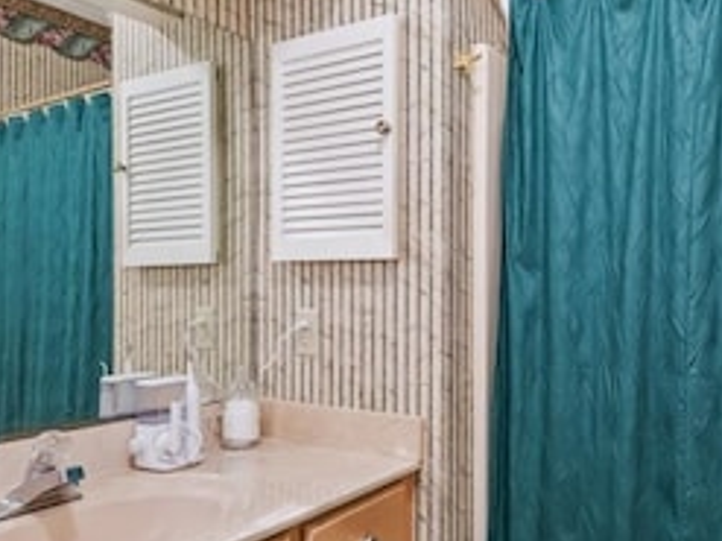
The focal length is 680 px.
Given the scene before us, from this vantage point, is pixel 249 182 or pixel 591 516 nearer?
pixel 591 516

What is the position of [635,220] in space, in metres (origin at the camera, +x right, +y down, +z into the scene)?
(0.61, -0.11, 1.41)

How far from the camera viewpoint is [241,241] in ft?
5.92

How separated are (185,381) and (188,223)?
385 millimetres

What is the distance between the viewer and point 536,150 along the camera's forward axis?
5.17 feet

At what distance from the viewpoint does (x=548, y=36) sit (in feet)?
5.16

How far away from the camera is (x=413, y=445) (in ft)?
4.99

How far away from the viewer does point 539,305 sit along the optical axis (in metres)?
1.55

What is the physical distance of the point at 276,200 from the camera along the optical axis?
1.73 metres

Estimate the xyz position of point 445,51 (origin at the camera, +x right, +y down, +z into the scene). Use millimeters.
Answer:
(202, -484, 1508)

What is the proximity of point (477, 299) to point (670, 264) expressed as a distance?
1.46 ft

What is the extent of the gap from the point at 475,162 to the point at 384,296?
384 mm

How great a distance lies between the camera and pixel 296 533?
47.9 inches

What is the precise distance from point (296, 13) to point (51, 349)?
3.14 feet

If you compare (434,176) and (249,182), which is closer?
(434,176)

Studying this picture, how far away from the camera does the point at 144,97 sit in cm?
166

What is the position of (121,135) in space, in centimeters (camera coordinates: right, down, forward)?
(-52, -30, 163)

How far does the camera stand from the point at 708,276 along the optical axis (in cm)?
133

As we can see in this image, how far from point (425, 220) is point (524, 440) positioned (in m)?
0.56

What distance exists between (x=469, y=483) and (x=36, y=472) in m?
0.90

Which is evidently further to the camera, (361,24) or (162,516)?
(361,24)
